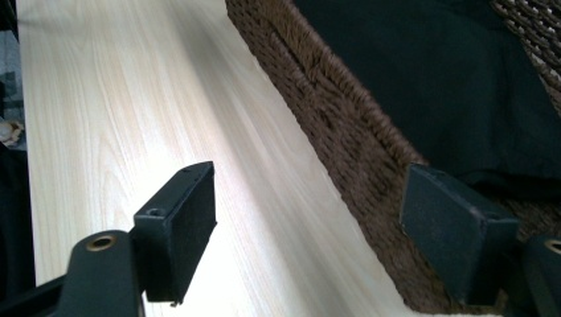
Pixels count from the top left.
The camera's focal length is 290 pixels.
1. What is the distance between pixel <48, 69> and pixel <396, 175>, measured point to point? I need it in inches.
15.5 in
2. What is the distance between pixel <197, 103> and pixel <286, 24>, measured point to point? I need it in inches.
5.8 in
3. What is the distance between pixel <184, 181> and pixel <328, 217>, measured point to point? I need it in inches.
6.7 in
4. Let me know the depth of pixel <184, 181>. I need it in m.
0.084 m
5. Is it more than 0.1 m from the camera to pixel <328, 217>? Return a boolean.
True
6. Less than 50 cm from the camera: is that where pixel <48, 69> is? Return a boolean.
True
